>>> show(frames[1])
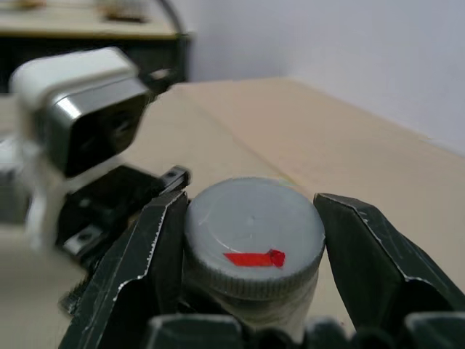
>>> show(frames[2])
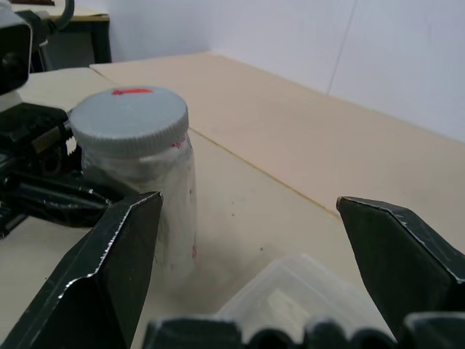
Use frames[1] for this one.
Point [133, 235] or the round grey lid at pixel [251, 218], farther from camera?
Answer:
the round grey lid at pixel [251, 218]
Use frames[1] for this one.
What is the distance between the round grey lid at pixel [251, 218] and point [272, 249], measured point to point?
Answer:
approx. 0.013 metres
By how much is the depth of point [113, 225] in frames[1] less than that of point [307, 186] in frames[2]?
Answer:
0.228 metres
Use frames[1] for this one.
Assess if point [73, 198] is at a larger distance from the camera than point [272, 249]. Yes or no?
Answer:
yes
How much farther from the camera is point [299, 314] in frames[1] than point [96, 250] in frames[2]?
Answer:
0.029 metres
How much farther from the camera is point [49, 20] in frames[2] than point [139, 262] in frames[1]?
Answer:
0.112 metres
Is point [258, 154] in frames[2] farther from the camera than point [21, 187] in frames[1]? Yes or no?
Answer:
yes
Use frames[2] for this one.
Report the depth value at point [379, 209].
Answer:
approx. 0.079 metres
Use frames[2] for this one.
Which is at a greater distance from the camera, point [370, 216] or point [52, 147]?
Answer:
point [52, 147]
